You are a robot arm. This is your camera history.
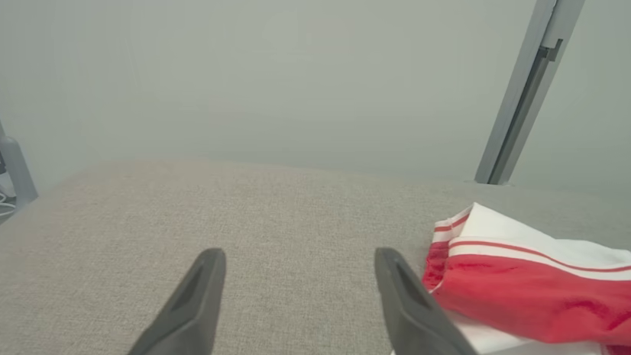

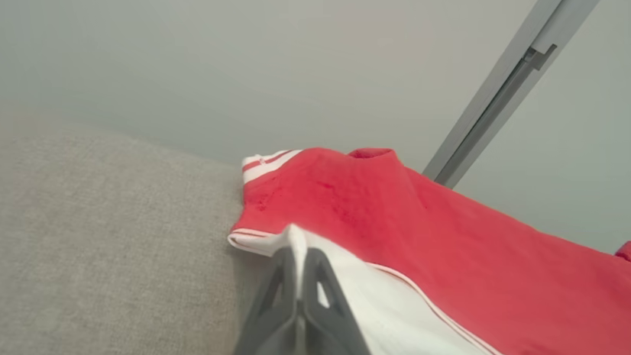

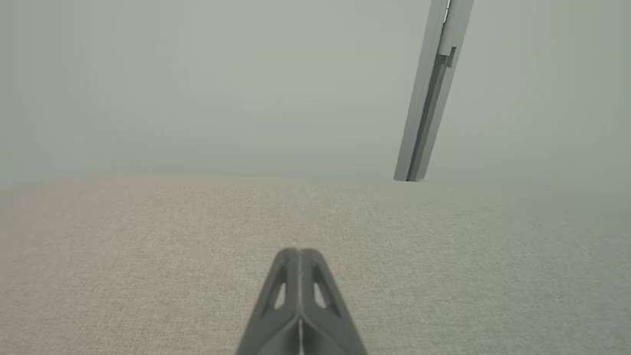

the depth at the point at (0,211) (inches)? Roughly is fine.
15 in

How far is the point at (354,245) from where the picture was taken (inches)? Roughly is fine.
13 in

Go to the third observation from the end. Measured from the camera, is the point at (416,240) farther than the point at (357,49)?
No

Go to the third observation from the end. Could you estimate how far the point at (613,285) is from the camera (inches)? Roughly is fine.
9 in

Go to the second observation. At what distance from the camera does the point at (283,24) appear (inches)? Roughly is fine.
19 in

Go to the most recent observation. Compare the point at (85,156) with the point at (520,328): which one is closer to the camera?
The point at (520,328)

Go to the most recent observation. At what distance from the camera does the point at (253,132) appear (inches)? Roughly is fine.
29 in

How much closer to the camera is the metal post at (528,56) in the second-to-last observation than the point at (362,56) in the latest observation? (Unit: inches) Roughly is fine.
7 in

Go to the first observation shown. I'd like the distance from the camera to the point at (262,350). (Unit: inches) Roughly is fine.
8 in

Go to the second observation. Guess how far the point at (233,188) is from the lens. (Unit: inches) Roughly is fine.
10 in

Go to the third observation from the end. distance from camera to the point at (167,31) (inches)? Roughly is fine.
26 in

